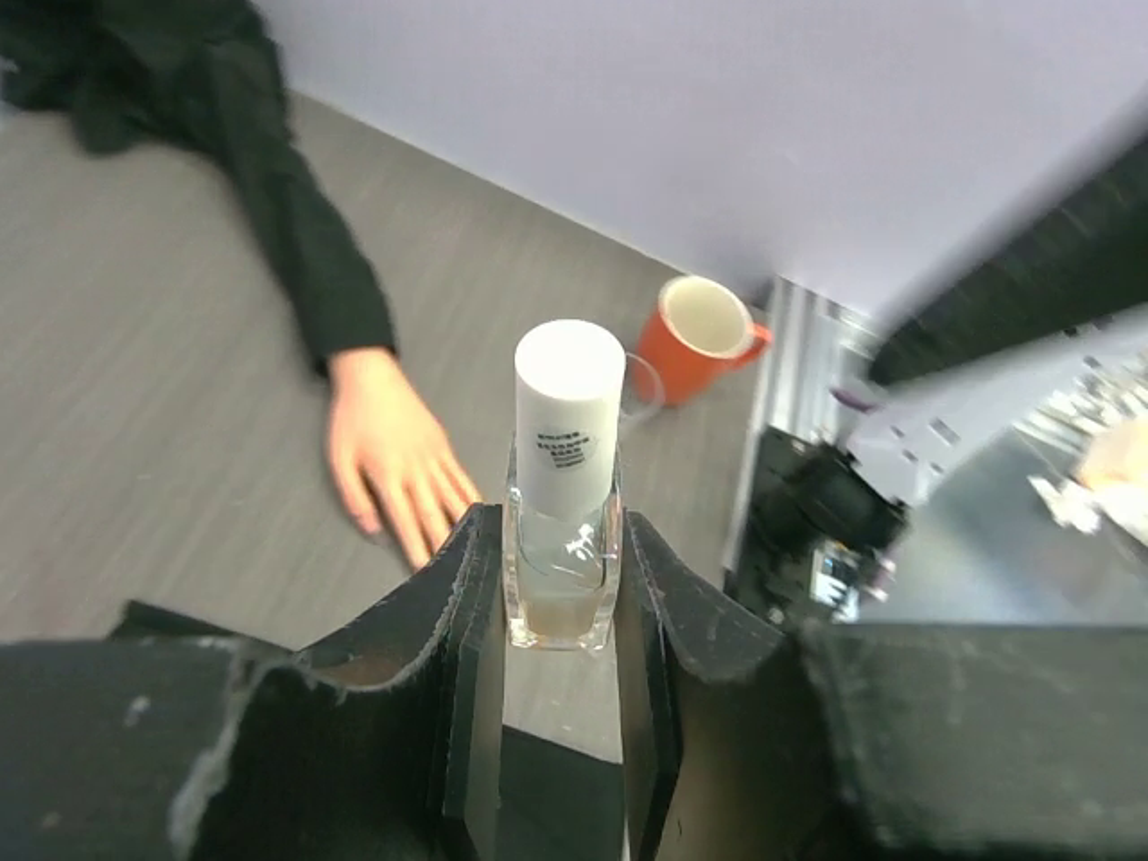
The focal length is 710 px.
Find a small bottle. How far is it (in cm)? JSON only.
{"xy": [564, 503], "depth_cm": 11.3}
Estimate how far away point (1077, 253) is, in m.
0.086
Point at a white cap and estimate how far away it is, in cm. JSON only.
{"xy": [567, 359], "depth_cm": 9.8}
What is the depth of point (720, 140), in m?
0.675
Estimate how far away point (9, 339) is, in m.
0.503
